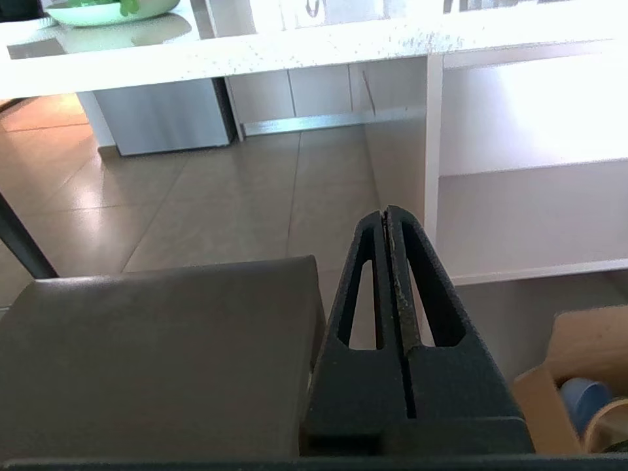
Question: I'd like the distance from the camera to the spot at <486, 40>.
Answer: approx. 1.5 ft

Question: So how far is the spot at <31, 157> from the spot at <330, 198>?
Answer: approx. 6.3 ft

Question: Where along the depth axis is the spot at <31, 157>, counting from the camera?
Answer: approx. 8.5 ft

